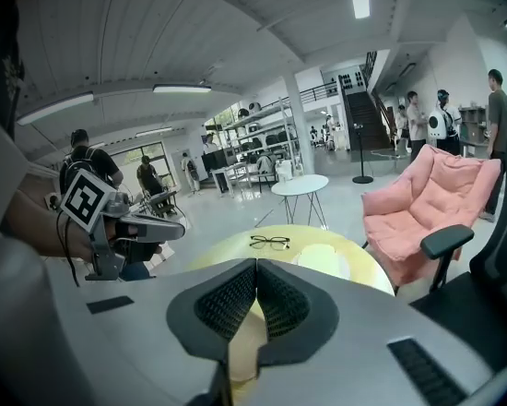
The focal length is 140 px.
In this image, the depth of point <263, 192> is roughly 3.22 meters.
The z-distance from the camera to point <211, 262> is 0.46 meters.
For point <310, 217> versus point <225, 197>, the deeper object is point <225, 197>.
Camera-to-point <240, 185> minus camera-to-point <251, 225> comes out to 2.15 meters.
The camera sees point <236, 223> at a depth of 2.30 meters.
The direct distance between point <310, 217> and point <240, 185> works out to 2.82 meters.
